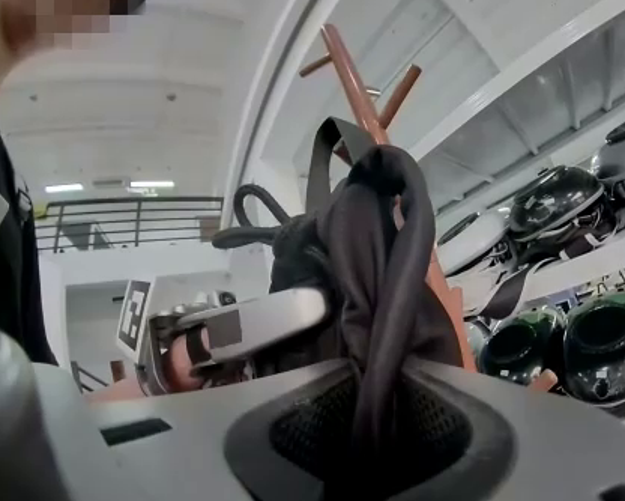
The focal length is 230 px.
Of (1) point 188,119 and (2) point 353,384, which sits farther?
(1) point 188,119

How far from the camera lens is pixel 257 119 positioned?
1.61 m

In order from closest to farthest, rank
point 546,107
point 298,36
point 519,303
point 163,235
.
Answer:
point 519,303
point 546,107
point 298,36
point 163,235

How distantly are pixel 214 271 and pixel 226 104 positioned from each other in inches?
112.70

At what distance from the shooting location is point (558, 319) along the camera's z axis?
0.49 m

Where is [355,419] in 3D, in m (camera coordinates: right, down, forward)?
(0.015, 0.076, 0.089)

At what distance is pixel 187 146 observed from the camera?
452.1cm

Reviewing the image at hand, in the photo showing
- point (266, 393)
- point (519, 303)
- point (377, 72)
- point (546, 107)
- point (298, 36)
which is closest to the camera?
point (266, 393)

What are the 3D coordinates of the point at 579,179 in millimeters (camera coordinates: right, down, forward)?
(618, -172, 290)

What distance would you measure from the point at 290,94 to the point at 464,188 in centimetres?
108.4

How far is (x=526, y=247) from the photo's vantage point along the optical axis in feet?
1.39

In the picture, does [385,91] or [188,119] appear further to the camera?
[188,119]

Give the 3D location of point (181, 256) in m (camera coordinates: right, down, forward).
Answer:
(-2.393, 0.116, 4.084)

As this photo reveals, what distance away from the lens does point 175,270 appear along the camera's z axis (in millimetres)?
3991

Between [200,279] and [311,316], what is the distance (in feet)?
14.95

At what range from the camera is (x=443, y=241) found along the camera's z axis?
67.7cm

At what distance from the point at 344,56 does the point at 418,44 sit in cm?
141.8

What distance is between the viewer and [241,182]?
7.560ft

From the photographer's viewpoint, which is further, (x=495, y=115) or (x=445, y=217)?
(x=445, y=217)

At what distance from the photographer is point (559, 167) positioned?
1.155 feet

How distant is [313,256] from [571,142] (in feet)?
3.80

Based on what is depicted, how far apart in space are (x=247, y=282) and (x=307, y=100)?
3.46m

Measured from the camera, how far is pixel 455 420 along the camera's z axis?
0.174ft
